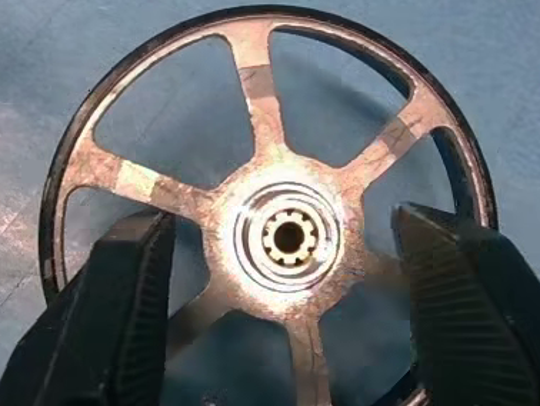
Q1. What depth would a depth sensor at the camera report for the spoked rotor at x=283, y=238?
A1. 10.1 cm

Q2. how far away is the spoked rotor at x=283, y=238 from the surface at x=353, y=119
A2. 5.7 cm

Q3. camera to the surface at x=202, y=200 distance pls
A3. 10.0 cm

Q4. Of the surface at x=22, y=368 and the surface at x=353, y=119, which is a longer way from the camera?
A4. the surface at x=353, y=119

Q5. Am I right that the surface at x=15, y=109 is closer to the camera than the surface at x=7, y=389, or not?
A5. no

